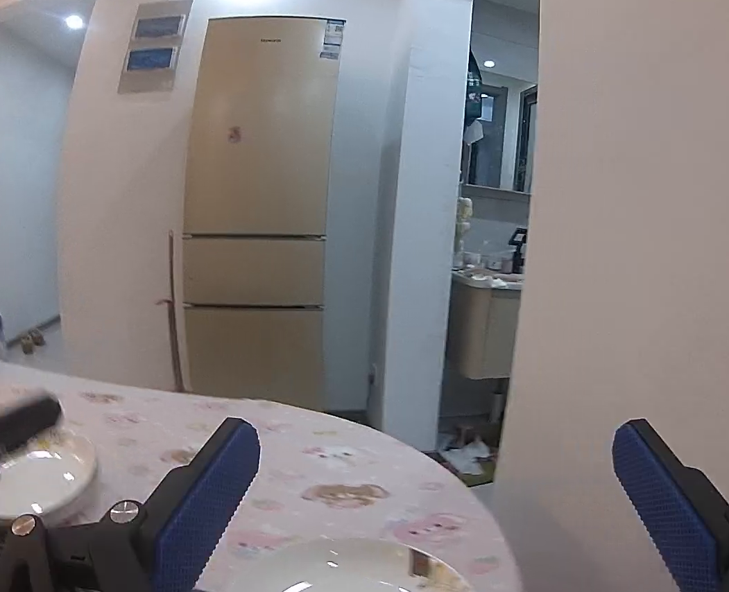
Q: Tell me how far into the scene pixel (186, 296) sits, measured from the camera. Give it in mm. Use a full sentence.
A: Pixel (186, 296) lies at roughly 1454 mm from the camera.
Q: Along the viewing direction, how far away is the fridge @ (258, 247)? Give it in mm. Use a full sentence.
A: In camera coordinates, the fridge @ (258, 247) has a depth of 1455 mm.
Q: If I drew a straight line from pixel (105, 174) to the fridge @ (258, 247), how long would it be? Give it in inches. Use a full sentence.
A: The distance from pixel (105, 174) to the fridge @ (258, 247) is 42.5 in.
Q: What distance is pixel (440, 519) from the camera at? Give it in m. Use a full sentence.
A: Pixel (440, 519) sits 0.416 m from the camera.
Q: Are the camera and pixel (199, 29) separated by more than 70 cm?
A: Yes
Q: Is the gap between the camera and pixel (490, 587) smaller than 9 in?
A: No
